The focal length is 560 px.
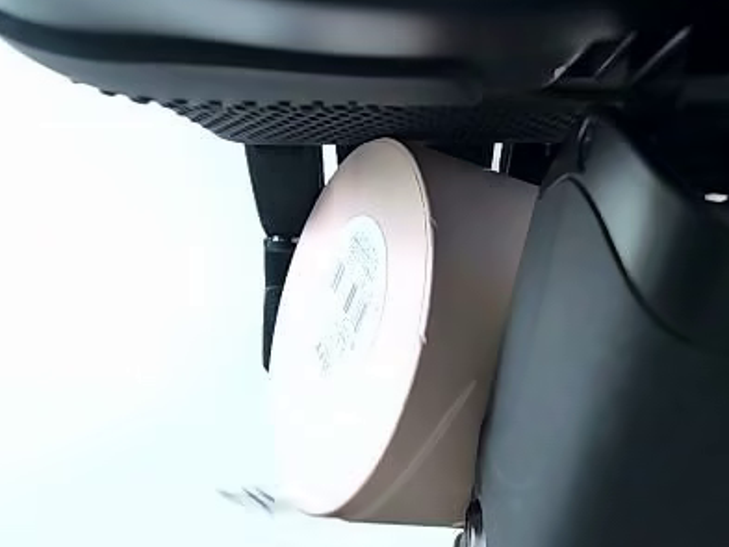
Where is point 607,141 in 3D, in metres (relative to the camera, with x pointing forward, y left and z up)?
(0.060, -0.027, 0.015)

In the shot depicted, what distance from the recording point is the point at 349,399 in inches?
3.80

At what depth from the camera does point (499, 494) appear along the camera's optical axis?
0.254ft

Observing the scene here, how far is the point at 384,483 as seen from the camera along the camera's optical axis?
8.9 centimetres

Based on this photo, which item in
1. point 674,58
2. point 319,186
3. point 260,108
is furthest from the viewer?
point 319,186

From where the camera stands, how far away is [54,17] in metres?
0.06

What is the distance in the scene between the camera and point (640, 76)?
0.06 metres

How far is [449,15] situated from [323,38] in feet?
0.04

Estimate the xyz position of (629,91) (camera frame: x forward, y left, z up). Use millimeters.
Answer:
(63, -32, 22)

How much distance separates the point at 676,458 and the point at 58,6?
0.08m

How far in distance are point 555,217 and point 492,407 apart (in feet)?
0.10

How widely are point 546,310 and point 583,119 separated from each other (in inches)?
0.96

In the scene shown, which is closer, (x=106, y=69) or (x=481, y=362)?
(x=106, y=69)

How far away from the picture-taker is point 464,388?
0.275 ft

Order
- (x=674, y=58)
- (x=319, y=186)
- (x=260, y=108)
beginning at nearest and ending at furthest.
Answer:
1. (x=674, y=58)
2. (x=260, y=108)
3. (x=319, y=186)

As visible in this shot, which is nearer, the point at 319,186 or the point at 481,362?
the point at 481,362

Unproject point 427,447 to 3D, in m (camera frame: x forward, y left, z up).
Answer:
(0.087, -0.010, -0.027)

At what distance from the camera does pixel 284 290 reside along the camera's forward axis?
13.1 centimetres

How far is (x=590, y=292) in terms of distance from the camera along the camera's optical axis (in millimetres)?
60

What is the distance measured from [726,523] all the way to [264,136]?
9.2 cm

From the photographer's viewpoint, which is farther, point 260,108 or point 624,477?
point 260,108

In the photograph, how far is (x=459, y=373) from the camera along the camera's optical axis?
0.08m

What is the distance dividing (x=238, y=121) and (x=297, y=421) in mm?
58
